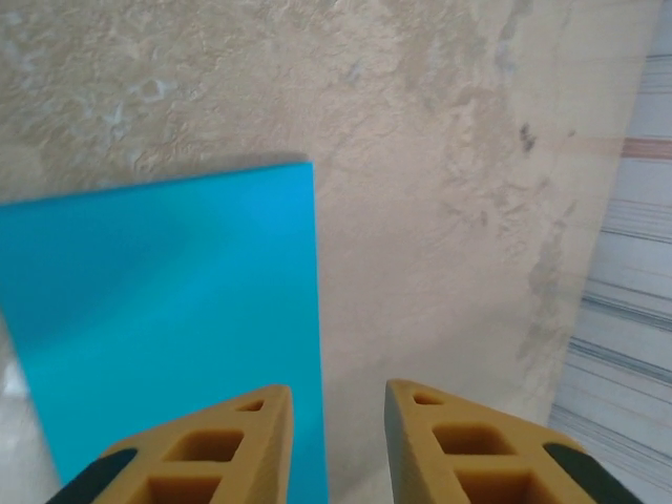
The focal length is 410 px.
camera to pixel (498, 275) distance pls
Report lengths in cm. I'd say 31.7 cm.
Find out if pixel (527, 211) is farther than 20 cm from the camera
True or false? True
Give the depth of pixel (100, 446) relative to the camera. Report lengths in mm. 120 mm from the camera.
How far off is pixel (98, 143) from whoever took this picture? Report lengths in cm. It's 10.2 cm away.
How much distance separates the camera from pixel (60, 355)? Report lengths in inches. About 4.2 in from the camera.
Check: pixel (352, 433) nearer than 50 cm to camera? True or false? True
